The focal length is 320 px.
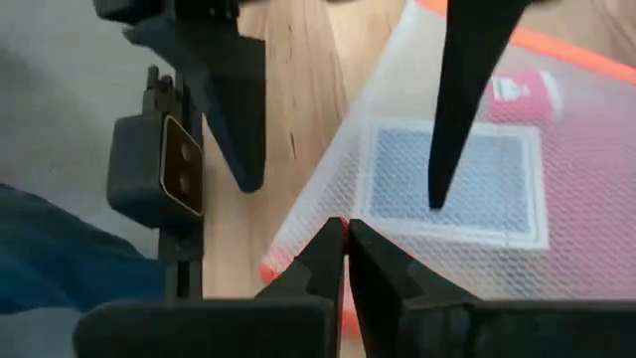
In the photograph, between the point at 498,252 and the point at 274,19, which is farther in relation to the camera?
the point at 274,19

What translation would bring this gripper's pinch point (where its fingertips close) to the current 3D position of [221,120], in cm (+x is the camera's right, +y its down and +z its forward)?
(-4.6, -4.0, 1.0)

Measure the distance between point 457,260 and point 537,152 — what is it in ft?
0.29

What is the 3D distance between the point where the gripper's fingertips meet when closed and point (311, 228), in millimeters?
70

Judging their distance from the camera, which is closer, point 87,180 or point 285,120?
point 285,120

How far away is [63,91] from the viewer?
1152mm

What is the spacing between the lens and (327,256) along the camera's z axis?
2.97 inches

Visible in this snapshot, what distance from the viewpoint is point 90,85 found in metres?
1.17

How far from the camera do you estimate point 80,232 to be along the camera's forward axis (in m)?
0.53

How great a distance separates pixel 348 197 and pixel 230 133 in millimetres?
86

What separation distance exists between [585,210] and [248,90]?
191mm

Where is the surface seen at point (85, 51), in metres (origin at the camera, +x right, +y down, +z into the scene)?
(-0.887, -0.492, 1.224)

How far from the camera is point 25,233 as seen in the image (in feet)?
1.49

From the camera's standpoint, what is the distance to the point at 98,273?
0.54 metres

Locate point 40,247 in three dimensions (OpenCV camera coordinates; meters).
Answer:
(-0.402, 0.098, 0.463)

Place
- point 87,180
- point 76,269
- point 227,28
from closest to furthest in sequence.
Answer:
point 227,28, point 76,269, point 87,180

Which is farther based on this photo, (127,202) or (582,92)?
(582,92)

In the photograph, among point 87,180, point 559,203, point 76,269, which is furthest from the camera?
point 87,180

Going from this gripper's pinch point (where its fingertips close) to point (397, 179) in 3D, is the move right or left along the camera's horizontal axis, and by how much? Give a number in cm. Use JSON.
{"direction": "right", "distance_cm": 3.6}

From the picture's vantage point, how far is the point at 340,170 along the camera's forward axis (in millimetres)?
194

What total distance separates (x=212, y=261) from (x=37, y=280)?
0.47 metres

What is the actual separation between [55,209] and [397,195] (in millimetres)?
577

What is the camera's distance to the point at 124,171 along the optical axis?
5.54 inches

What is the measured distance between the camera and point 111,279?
57.3cm

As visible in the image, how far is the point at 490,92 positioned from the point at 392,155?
0.268 feet

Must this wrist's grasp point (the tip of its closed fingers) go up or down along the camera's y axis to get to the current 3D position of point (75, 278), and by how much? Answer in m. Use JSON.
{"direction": "down", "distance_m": 0.139}

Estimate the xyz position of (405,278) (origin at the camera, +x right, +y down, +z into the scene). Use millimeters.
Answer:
(18, 20, 66)
